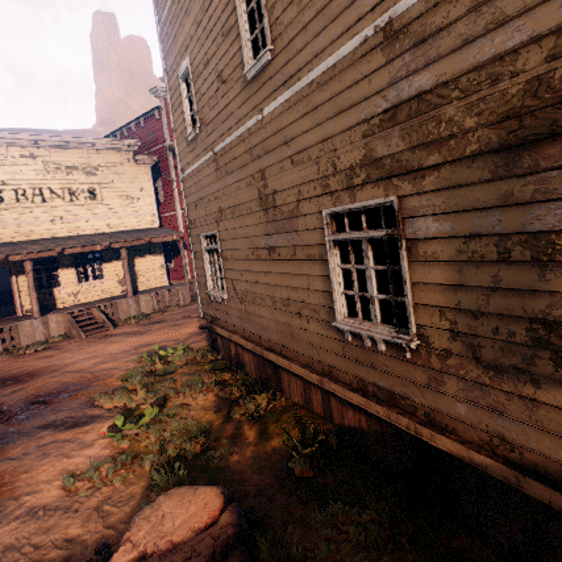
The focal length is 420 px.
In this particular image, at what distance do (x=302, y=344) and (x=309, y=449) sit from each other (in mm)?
1581

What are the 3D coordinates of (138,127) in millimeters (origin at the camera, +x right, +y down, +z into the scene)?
(-8798, -9633, 25761)

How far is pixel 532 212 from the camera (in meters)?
2.93

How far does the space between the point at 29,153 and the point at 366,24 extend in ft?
63.8

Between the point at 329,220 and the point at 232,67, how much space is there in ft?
12.5

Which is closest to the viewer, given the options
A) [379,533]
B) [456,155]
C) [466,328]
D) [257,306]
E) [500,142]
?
[500,142]

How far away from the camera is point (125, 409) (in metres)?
8.86

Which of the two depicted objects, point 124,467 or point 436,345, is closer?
point 436,345

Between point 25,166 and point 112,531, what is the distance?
1845cm

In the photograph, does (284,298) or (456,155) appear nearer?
(456,155)

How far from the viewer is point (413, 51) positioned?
3.58 metres

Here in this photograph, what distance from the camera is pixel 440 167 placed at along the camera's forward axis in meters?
3.59

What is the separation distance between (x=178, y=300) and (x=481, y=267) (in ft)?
65.4

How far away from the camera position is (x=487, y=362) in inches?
140

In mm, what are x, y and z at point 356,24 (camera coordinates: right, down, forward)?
(785, -2685, 4179)

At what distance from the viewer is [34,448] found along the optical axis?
773 centimetres

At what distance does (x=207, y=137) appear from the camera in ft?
29.8

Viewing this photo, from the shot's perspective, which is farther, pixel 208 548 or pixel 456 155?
pixel 208 548

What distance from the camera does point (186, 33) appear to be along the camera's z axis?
910cm

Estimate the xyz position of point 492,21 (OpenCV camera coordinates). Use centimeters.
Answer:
(154, -189, 288)

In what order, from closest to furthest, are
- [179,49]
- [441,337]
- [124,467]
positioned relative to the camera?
[441,337] < [124,467] < [179,49]

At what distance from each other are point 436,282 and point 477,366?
801 millimetres

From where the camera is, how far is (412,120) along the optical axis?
376 centimetres
